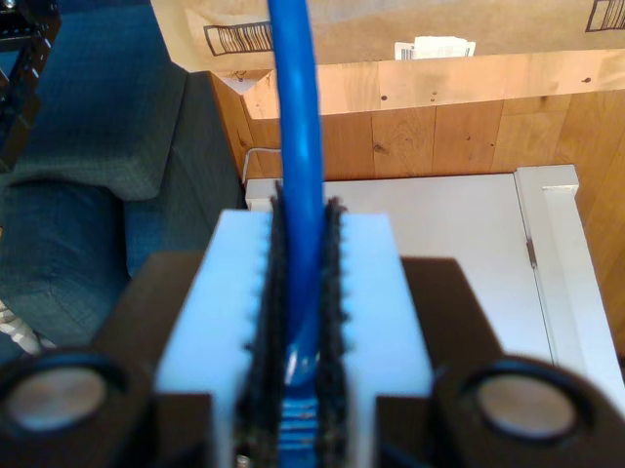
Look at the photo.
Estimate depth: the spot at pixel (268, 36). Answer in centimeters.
Approximately 58.2 centimeters.
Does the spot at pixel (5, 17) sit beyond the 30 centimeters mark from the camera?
Yes.
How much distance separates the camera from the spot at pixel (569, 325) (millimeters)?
Approximately 1790 millimeters.
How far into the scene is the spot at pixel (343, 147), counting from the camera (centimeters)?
Approximately 205.6 centimeters.
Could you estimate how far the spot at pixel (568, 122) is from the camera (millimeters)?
Approximately 1892 millimeters.
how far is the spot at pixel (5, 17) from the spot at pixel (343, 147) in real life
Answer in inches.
Approximately 59.4 inches.
